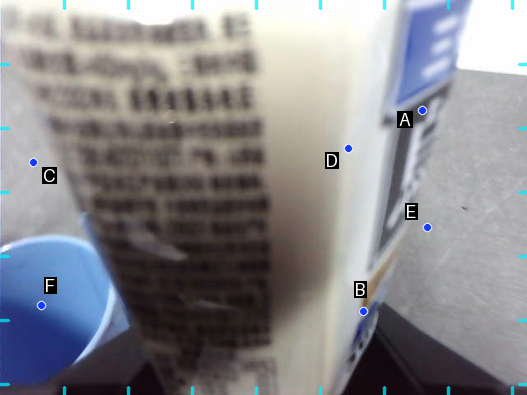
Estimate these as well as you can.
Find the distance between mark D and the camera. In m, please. 0.051 m
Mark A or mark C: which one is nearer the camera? Mark A
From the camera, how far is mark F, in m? 0.208 m
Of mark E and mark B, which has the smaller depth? Mark B
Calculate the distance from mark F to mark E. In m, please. 0.302 m
